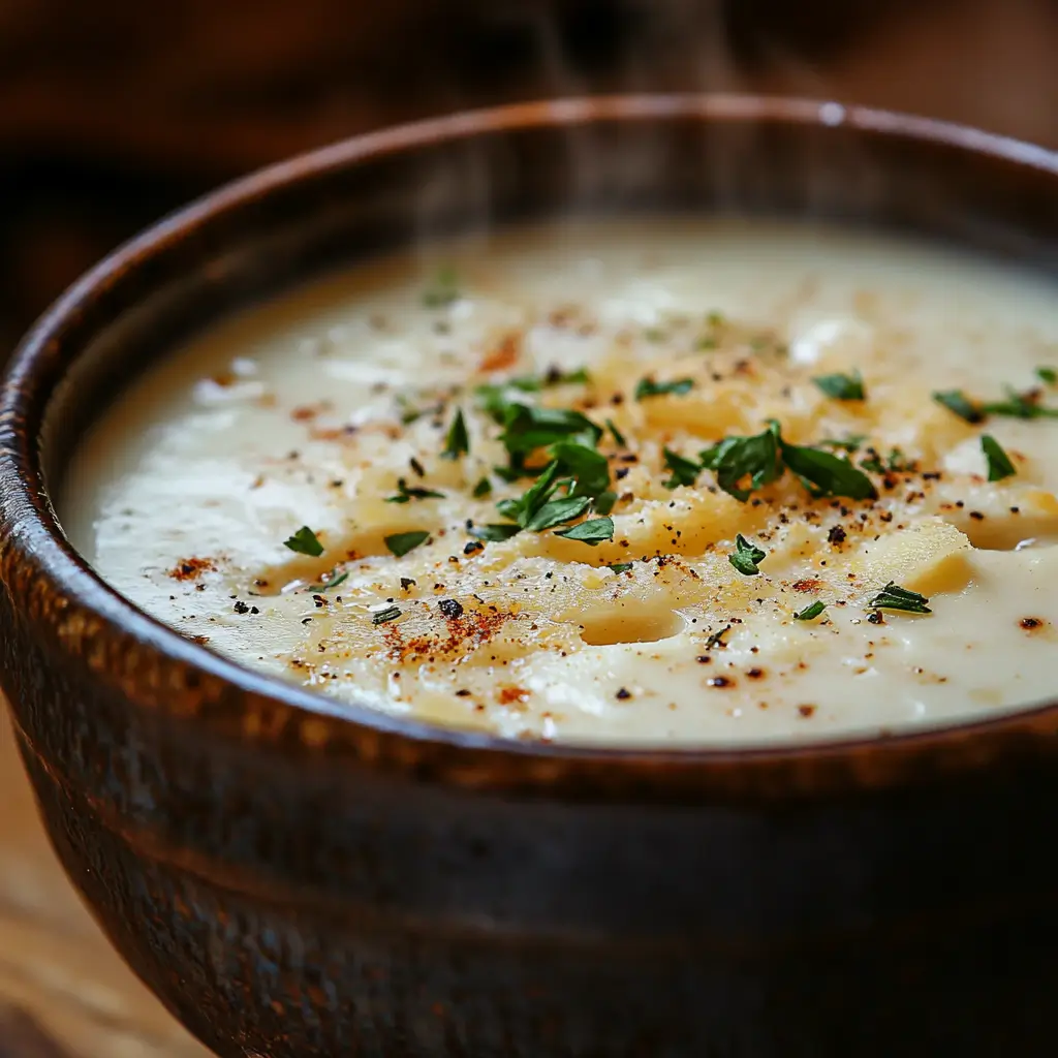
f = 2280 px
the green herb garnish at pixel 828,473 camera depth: 9.7 inches
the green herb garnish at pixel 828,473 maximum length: 0.4 inches
